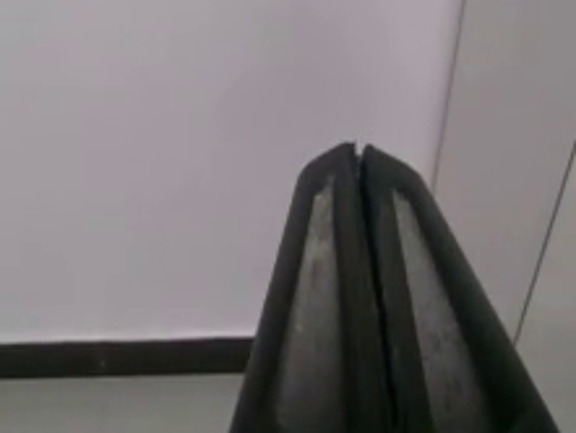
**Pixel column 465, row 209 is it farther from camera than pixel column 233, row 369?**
No

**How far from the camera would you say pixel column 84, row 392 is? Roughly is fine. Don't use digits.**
Ninety-seven centimetres

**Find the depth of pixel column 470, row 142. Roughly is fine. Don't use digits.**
Sixty-eight centimetres

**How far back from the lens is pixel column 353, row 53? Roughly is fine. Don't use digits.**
Seventy-two centimetres

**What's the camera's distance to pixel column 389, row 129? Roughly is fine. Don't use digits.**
Seventy-eight centimetres

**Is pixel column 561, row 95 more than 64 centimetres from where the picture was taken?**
No

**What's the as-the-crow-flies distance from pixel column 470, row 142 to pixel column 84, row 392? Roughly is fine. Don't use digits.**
Fifty-four centimetres

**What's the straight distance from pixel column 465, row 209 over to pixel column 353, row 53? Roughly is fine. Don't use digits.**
Sixteen centimetres

